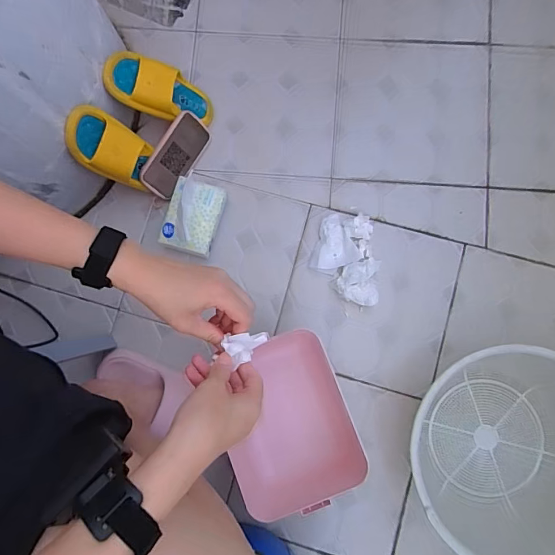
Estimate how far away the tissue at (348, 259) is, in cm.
75.2
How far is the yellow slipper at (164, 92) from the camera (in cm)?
73.4
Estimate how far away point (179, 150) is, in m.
0.77
